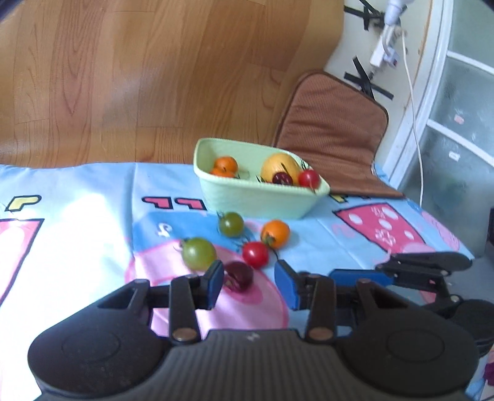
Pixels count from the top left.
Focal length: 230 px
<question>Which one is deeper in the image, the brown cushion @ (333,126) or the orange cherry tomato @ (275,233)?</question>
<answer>The brown cushion</answer>
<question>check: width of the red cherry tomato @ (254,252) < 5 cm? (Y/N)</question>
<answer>Y</answer>
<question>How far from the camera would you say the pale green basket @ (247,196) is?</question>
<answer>25.6 cm</answer>
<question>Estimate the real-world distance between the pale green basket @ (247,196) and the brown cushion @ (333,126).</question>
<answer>36.7 cm</answer>
